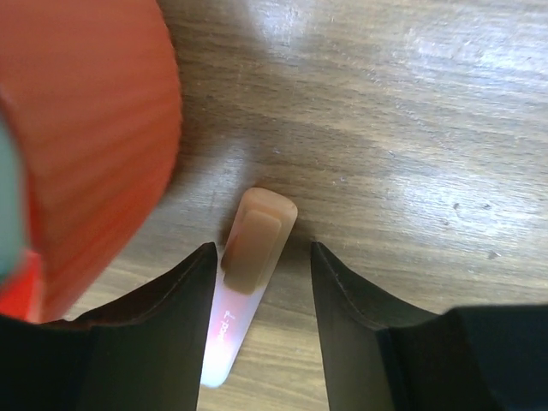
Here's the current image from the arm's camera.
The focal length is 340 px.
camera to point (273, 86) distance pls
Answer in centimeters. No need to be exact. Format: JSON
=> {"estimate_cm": 13}
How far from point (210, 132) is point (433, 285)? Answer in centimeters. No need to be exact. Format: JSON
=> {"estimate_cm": 12}
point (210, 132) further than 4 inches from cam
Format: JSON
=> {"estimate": true}
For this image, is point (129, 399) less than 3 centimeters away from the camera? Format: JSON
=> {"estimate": false}
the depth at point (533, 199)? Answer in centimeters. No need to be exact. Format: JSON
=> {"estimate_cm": 13}
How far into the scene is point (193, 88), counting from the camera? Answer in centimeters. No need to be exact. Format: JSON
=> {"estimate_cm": 13}
